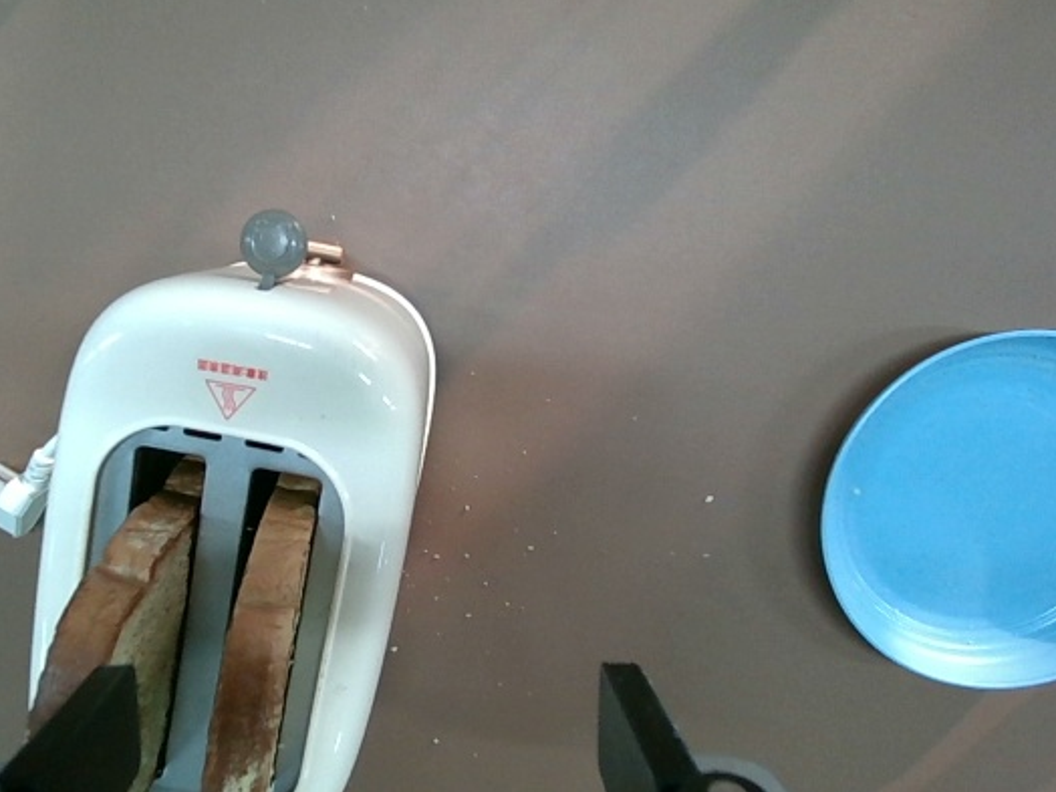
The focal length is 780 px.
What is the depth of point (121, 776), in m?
0.141
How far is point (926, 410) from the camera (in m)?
0.420
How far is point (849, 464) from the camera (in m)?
0.425
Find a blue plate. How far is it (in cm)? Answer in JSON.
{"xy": [942, 506], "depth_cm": 43.2}
